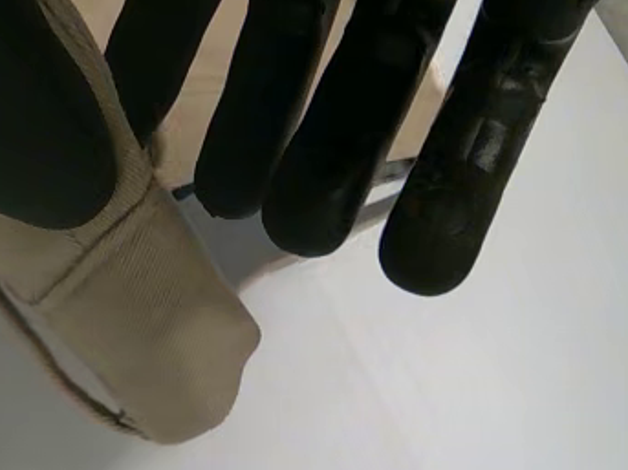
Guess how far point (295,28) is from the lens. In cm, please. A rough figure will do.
approximately 13 cm
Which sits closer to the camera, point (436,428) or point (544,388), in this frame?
point (436,428)
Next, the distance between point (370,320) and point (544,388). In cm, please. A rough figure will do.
approximately 13 cm
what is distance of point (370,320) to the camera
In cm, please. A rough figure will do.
approximately 34 cm
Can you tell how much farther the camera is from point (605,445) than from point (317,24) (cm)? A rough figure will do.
approximately 29 cm
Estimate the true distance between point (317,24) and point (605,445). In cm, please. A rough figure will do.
approximately 37 cm
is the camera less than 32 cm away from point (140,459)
yes
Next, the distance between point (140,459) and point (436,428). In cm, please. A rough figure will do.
approximately 16 cm
